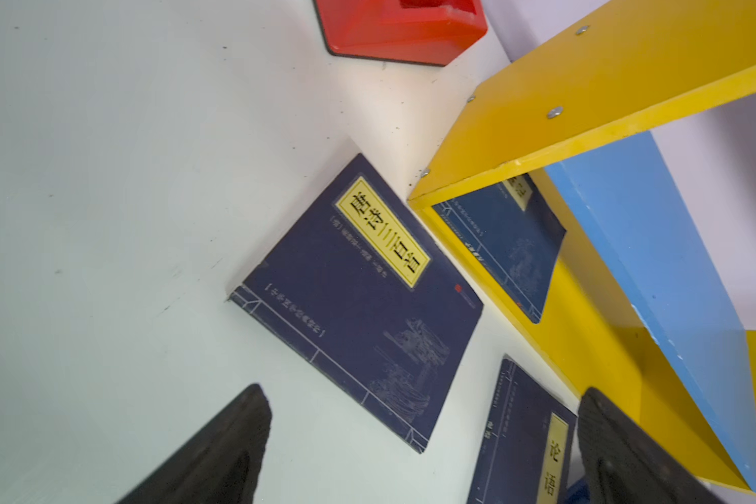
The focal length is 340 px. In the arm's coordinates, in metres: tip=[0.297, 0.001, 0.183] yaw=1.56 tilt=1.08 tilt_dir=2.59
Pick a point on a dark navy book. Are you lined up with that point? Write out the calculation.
Dark navy book: pixel (354, 289)
Where the gripper would land if lowered vertically: (231, 376)
Gap right in the picture ≈ 0.072 m
Gap up in the picture ≈ 0.055 m
Picture right, in the arm's axes = (cos(yaw), sin(yaw)) = (cos(1.56), sin(1.56)) = (0.011, 1.000)
Picture up, in the arm's axes = (-sin(yaw), cos(yaw)) = (-1.000, 0.011)
Move = gap right × picture right + gap up × picture up = 0.072 × (0.011, 1.000) + 0.055 × (-1.000, 0.011) = (-0.054, 0.073) m
New position = tip + move = (0.297, 0.001) + (-0.054, 0.073) = (0.243, 0.074) m
Distance to move = √((-0.054)² + 0.073²) = 0.091 m
Lined up (within 0.02 m)? 0.091 ≥ 0.02, so no
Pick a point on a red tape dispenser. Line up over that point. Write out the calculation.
Red tape dispenser: pixel (394, 8)
Where the gripper would land if lowered vertically: (231, 376)
Gap right in the picture ≈ 0.047 m
Gap up in the picture ≈ 0.256 m
Picture right, in the arm's axes = (cos(yaw), sin(yaw)) = (cos(1.56), sin(1.56)) = (0.011, 1.000)
Picture up, in the arm's axes = (-sin(yaw), cos(yaw)) = (-1.000, 0.011)
Move = gap right × picture right + gap up × picture up = 0.047 × (0.011, 1.000) + 0.256 × (-1.000, 0.011) = (-0.255, 0.050) m
New position = tip + move = (0.297, 0.001) + (-0.255, 0.050) = (0.042, 0.051) m
Distance to move = √((-0.255)² + 0.050²) = 0.260 m
Lined up before moving (within 0.02 m)? 0.260 ≥ 0.02, so no
